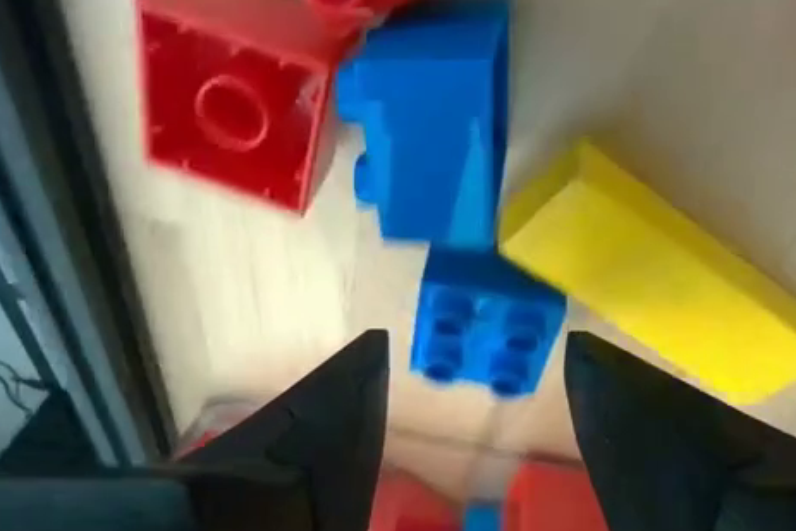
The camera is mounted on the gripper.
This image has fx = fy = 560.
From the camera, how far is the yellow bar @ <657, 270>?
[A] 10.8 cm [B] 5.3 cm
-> A
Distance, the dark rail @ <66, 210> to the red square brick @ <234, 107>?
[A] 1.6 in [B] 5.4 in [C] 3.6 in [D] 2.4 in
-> D
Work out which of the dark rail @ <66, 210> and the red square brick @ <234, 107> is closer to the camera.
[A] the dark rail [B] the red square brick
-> B
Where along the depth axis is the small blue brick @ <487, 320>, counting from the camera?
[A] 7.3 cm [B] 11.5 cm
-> B
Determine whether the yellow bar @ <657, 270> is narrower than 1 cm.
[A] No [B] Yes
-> A
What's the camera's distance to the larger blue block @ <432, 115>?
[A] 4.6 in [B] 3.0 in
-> B
